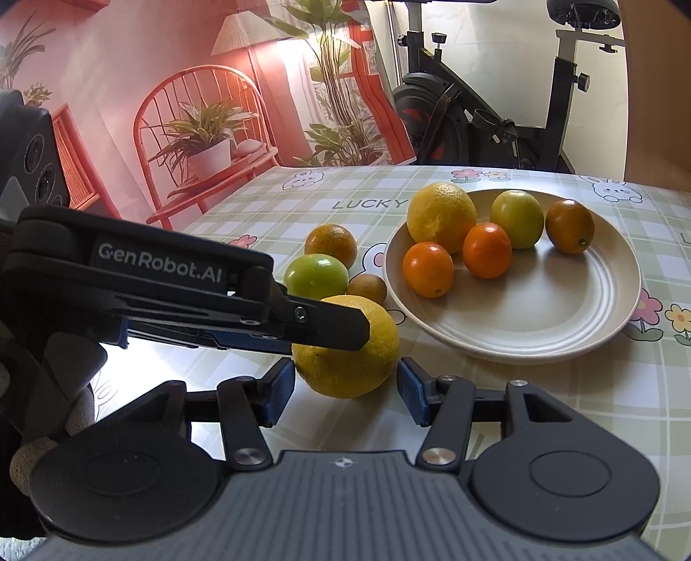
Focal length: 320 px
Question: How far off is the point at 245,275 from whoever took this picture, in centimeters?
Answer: around 9.0 centimeters

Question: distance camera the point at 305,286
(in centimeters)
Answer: around 20.8 centimeters

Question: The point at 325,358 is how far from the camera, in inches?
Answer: around 5.2 inches

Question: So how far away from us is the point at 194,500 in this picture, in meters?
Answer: around 0.041 meters

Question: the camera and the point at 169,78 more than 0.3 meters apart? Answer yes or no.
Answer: yes

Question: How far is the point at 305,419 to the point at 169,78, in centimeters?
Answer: around 88.2 centimeters

